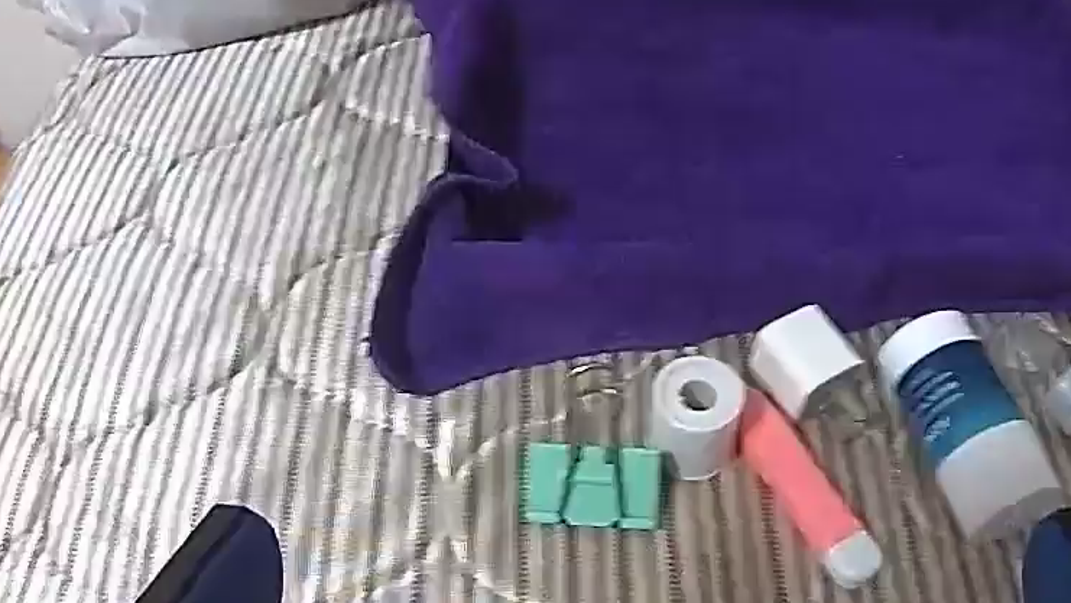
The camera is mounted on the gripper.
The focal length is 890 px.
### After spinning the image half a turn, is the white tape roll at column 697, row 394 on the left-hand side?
yes

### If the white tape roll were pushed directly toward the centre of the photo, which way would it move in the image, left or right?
left

